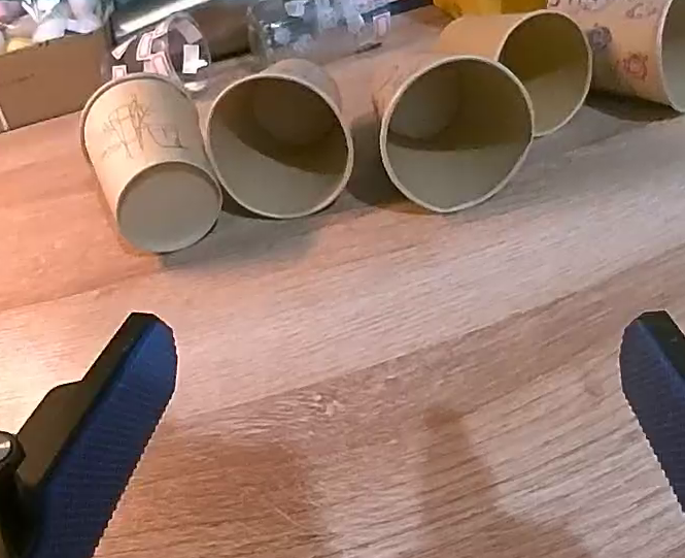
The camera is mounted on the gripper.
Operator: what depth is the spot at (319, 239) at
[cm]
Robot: 30.4 cm
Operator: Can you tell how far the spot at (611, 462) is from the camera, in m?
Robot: 0.181 m
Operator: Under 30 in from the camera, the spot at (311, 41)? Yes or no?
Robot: Yes
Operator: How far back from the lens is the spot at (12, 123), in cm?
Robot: 49.4 cm
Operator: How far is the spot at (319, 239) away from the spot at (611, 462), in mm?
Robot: 173 mm
